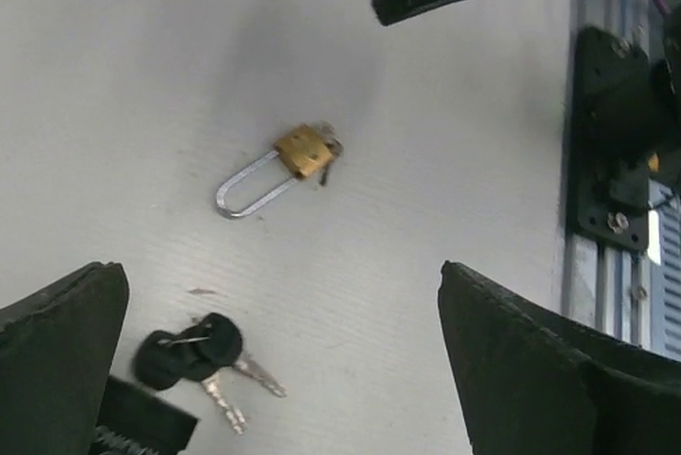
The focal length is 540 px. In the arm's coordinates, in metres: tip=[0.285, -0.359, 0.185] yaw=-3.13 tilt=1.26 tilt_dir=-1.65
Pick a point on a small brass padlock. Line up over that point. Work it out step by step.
Small brass padlock: pixel (307, 150)
Going straight down, the gripper lands at: (201, 343)
Gap right in the image ~ 0.058 m
Gap up in the image ~ 0.121 m
Image right, in the arm's axes = (cos(yaw), sin(yaw)) = (cos(-3.13), sin(-3.13)) = (-1.000, -0.012)
Image up, in the arm's axes = (-sin(yaw), cos(yaw)) = (0.012, -1.000)
Move = gap right * image right + gap up * image up = 0.058 * (-1.000, -0.012) + 0.121 * (0.012, -1.000) = (-0.057, -0.122) m
Goal = tip + move = (0.285, -0.359) + (-0.057, -0.122) = (0.228, -0.481) m
Length of the move = sqrt((-0.057)**2 + (-0.122)**2) = 0.135 m
Lined up to begin with (within 0.02 m)? 0.135 >= 0.02, so no
